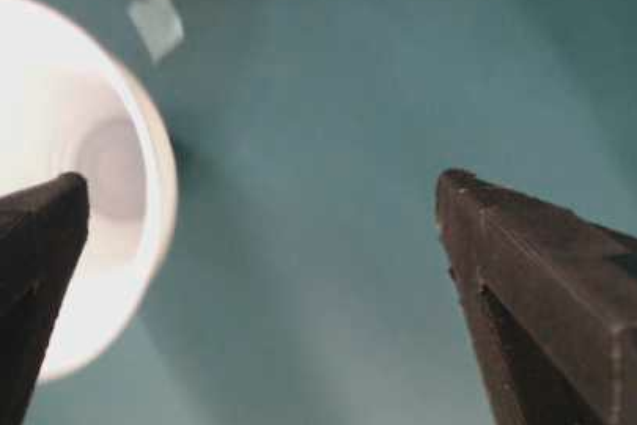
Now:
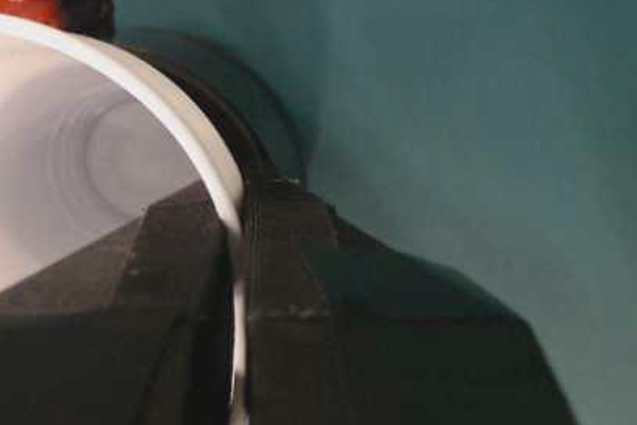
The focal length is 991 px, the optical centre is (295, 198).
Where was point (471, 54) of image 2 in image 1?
out of view
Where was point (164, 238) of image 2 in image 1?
on the gripper
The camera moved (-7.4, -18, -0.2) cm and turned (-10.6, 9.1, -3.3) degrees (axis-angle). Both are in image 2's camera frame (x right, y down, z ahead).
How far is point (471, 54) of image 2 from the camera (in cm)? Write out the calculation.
Match in image 1: out of view, so can't triangulate
Estimated depth ≈ 22.6 cm
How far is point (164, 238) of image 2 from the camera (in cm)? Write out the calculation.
Match in image 1: it moves with the camera, so can't triangulate
Estimated depth ≈ 9.3 cm
